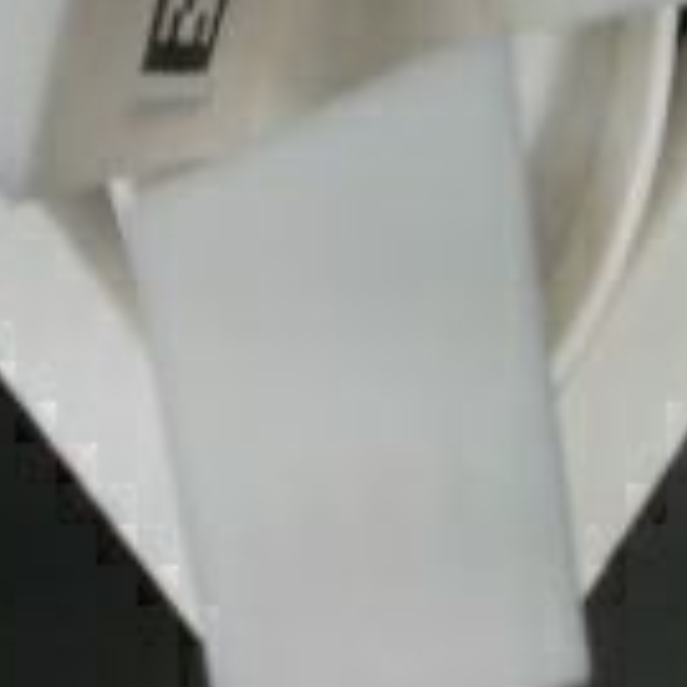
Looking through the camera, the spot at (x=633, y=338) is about 0.145 metres away.
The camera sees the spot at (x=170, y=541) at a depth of 0.153 metres.
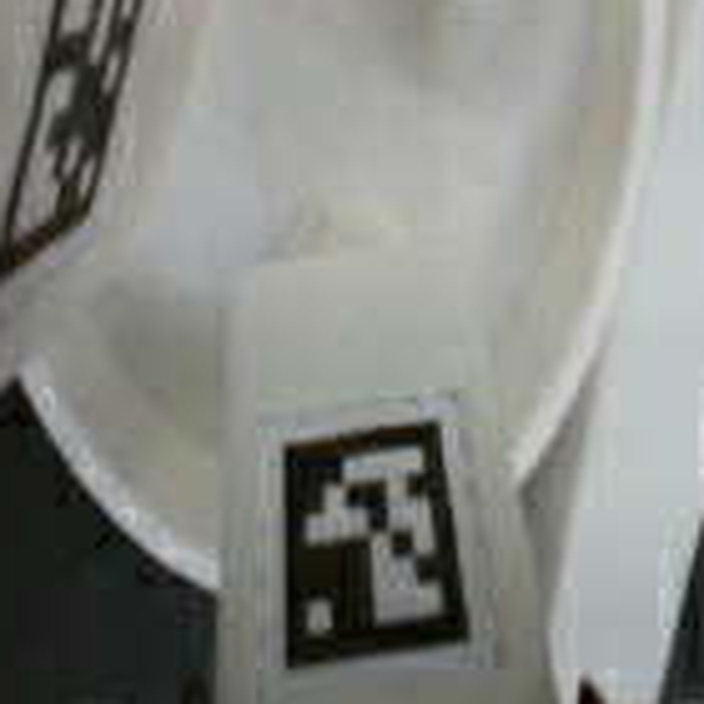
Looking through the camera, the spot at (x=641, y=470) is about 0.125 metres away.
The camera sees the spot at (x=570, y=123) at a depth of 0.132 metres.
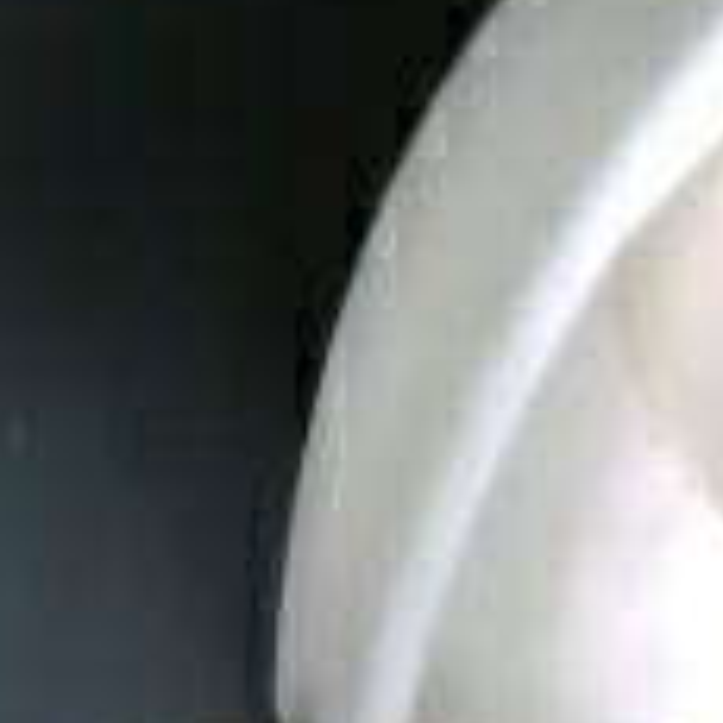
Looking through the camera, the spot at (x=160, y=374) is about 0.112 metres away.
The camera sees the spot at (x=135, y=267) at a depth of 0.109 metres.
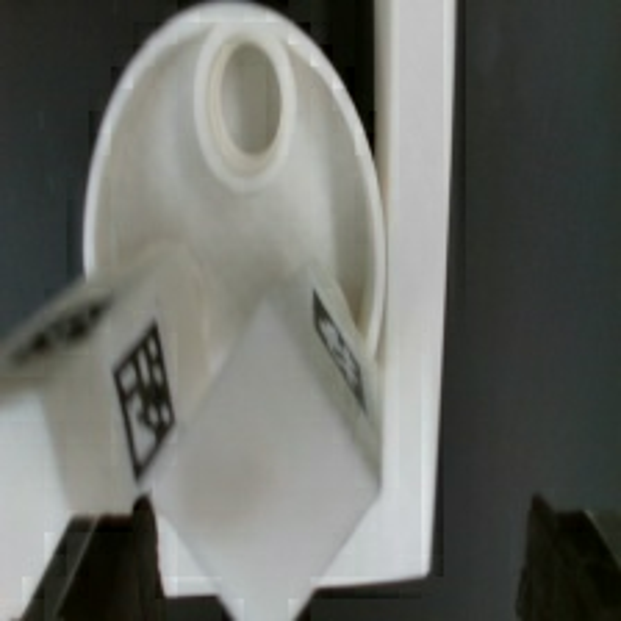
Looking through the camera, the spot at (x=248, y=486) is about 0.092 metres away.
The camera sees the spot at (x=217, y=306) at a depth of 0.171 metres.
